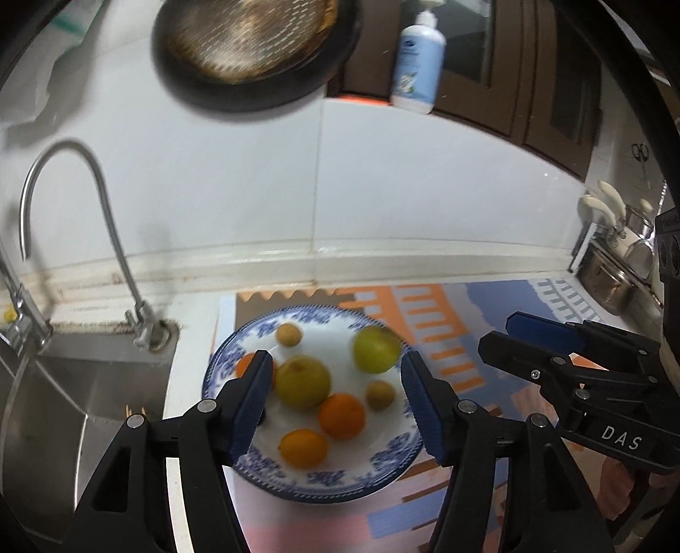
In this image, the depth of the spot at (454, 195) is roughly 344 millimeters.
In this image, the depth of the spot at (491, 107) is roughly 317 millimeters.
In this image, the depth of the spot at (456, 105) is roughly 313 millimeters.
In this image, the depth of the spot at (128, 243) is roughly 276 millimeters.
